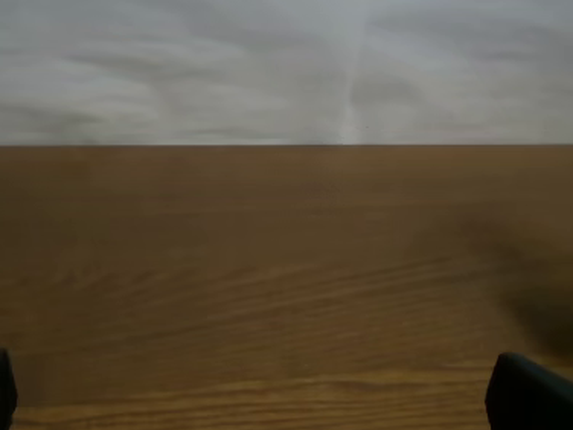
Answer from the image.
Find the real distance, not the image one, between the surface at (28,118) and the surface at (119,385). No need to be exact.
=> roughly 41cm
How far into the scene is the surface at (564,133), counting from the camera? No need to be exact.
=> 78cm, roughly.
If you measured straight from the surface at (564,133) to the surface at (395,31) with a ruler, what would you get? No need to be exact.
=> Just about 34cm.
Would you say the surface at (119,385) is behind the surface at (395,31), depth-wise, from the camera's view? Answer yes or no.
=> No.
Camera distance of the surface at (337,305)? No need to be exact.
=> That's 39cm.
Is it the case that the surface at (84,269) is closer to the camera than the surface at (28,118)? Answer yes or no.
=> Yes.
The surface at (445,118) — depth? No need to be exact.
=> Roughly 71cm.
